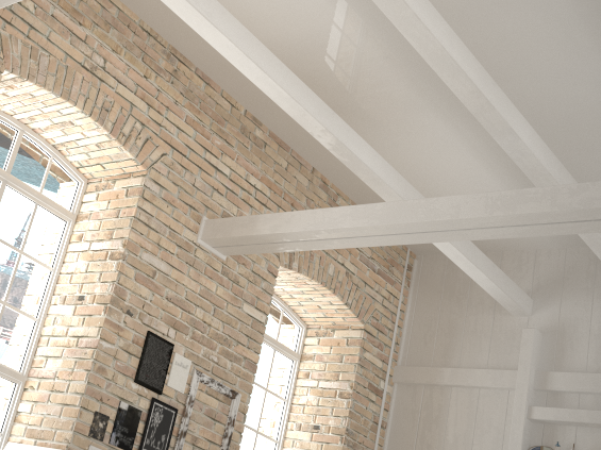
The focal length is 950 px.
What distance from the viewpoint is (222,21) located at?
5.82 m

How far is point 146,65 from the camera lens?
7060 millimetres

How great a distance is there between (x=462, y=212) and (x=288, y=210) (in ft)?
8.14

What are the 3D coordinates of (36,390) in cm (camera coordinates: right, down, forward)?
(-187, 119, 659)

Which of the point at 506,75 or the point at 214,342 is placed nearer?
the point at 506,75

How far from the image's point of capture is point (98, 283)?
672cm

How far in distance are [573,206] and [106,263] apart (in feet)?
10.2

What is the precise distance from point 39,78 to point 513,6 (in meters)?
3.06

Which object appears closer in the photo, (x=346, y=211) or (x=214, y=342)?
(x=346, y=211)

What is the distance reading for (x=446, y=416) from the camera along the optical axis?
9.24 m

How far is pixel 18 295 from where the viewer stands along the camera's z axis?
22.1 feet

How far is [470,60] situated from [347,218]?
1.41 metres

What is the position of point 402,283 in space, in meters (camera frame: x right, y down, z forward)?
(1.00, 0.59, 9.92)

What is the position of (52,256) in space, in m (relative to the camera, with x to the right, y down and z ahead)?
(-1.88, 0.25, 7.04)

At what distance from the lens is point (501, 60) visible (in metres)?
6.80

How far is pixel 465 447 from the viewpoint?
9.01 metres

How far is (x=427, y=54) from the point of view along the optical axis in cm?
568

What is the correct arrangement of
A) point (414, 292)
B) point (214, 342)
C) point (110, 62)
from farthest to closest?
point (414, 292) > point (214, 342) > point (110, 62)

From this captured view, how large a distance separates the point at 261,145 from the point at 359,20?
1831mm

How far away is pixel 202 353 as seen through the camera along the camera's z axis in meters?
7.34

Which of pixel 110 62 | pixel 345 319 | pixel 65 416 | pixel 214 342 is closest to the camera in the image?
pixel 65 416

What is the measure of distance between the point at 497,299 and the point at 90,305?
13.1ft

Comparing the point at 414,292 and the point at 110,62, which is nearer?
the point at 110,62
